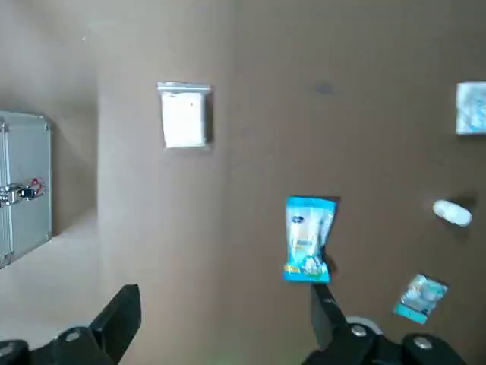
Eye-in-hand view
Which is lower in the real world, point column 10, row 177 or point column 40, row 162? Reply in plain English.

Of point column 10, row 177 and point column 40, row 162, point column 40, row 162 is lower.

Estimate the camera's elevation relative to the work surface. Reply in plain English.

The camera is 56.2 centimetres above the work surface.

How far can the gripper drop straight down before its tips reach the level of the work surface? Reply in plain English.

The fingertips are 42.1 centimetres off the work surface.

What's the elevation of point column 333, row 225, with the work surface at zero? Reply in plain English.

Point column 333, row 225 is 0.0 centimetres above the work surface.

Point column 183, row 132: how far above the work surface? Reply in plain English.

Measured up from the work surface, point column 183, row 132 is at 1.9 centimetres.

